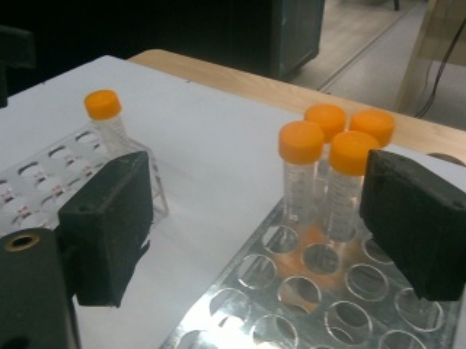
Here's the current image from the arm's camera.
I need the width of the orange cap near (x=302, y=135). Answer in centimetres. ~1.9 cm
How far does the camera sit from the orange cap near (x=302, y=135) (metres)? ~0.146 m
